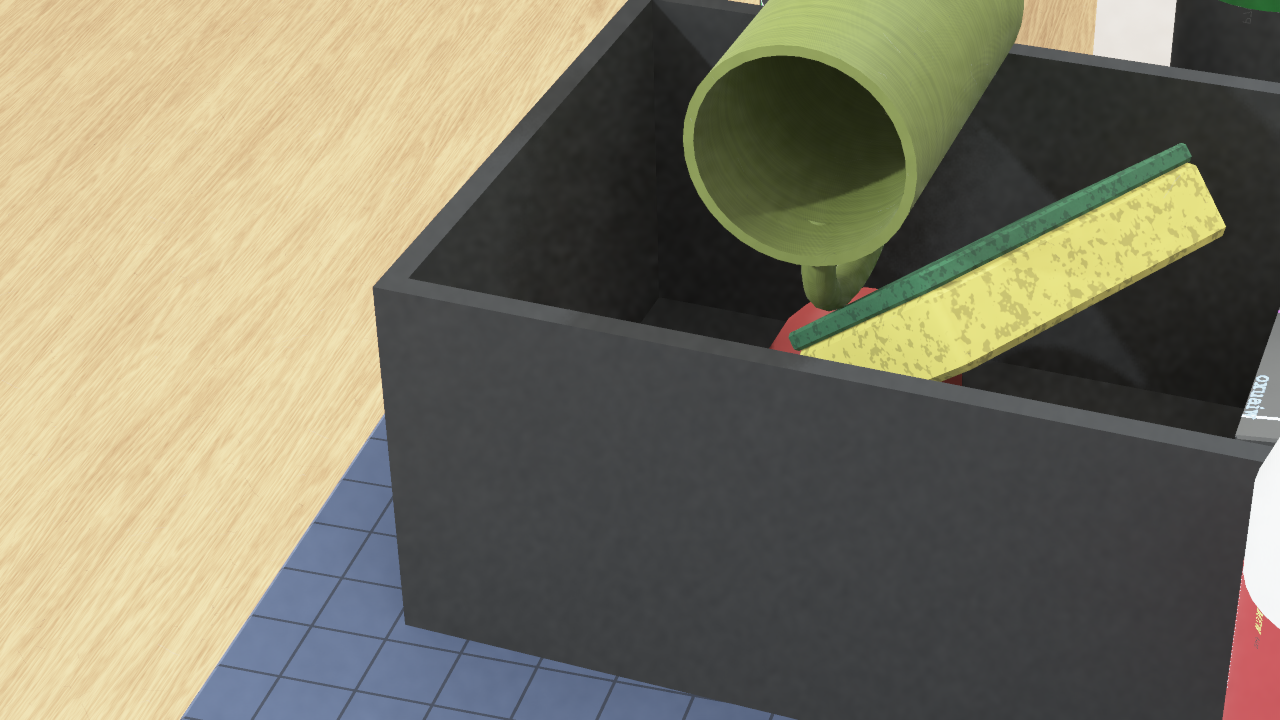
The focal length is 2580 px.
[request] I need to know if pixel (669, 651) is closer than 47 centimetres to the camera. Write 1 for yes and 0 for no.
[reply] 0
[request] In this picture, how far from the camera is the mug near (828, 135) in centimetres?
[reply] 76.5 centimetres
[request] Please tell me the depth of pixel (1266, 440) as seen from the camera. (Unit: centimetres)
[reply] 71.8 centimetres
[request] I'd like the distance from the camera to the sponge near (1024, 274). (Unit: centimetres)
[reply] 72.2 centimetres
